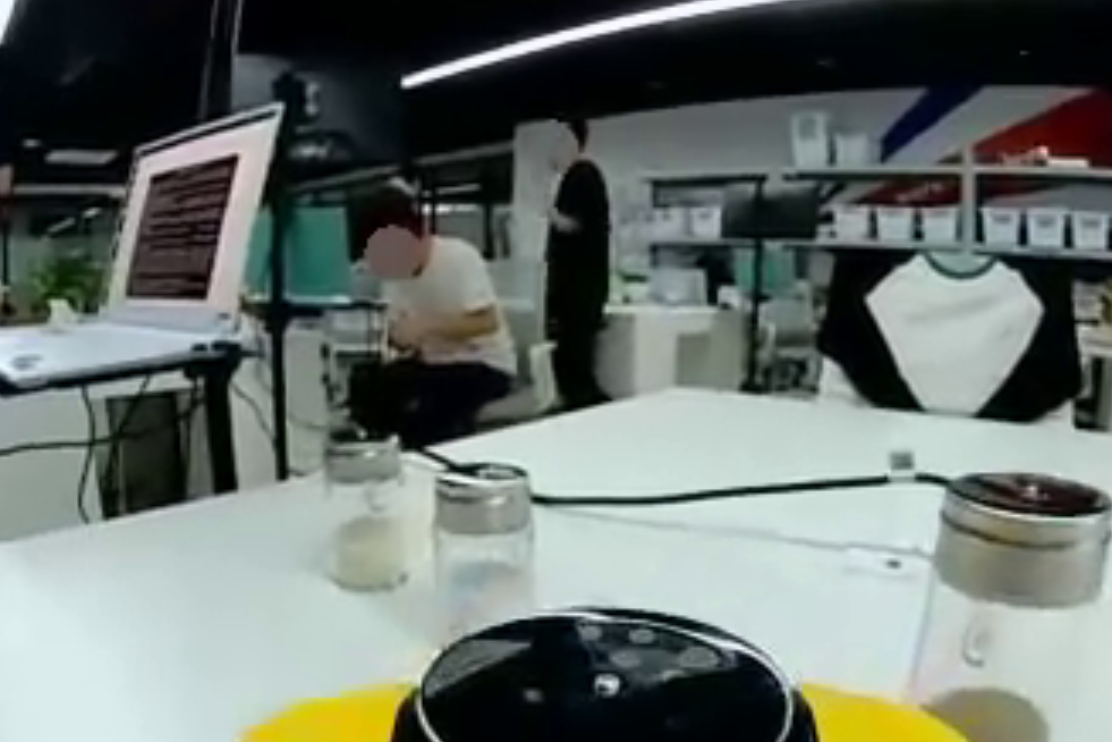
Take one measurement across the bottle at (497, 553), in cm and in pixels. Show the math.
True size ~ 4.3 cm
Edges: (436, 553), (532, 553)
Size in pixels = 532 - 436 = 96 px
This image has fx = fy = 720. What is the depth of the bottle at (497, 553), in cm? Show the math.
Distance from the camera = focal length * true size / size in pixels = 720 * 4.3 / 96 = 32.2 cm
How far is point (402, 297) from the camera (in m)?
2.234
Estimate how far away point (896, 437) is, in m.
0.812
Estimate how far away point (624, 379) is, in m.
3.557
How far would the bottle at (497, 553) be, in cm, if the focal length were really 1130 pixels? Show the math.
Distance from the camera = focal length * true size / size in pixels = 1130 * 4.3 / 96 = 50.6 cm
